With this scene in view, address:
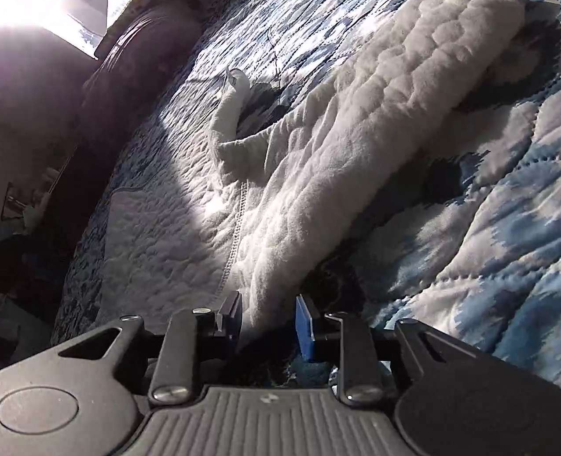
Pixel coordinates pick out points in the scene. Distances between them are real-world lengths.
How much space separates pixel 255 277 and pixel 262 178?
0.342 feet

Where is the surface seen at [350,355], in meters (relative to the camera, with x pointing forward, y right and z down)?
(0.073, 0.017, 0.030)

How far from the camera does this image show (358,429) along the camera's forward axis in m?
0.048

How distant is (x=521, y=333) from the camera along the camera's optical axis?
3.52 inches

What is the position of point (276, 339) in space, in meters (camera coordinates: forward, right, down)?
(0.176, -0.002, 0.062)

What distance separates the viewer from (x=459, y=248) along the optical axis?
0.123 metres

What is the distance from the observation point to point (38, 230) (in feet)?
4.226

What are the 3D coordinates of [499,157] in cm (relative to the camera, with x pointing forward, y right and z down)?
(12.2, 9.9, -3.1)

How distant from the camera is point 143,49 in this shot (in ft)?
3.560

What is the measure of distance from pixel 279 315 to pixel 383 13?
0.275 meters

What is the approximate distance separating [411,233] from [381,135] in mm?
50

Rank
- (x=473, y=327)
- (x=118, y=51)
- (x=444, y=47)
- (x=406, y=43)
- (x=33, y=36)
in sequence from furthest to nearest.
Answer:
(x=33, y=36) > (x=118, y=51) > (x=406, y=43) > (x=444, y=47) > (x=473, y=327)

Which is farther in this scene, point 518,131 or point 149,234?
point 149,234

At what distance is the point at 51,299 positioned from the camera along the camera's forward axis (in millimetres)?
1183

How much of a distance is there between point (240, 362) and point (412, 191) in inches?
5.46

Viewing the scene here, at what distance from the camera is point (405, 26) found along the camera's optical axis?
177mm

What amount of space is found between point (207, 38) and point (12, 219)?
1.561 metres

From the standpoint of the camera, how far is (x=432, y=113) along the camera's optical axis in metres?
0.145

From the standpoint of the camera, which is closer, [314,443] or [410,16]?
[314,443]

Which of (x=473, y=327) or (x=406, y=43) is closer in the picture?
(x=473, y=327)

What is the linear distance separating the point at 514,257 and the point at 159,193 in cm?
39.5

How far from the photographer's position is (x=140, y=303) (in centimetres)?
29.7

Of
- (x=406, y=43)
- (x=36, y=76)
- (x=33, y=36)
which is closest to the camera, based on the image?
(x=406, y=43)
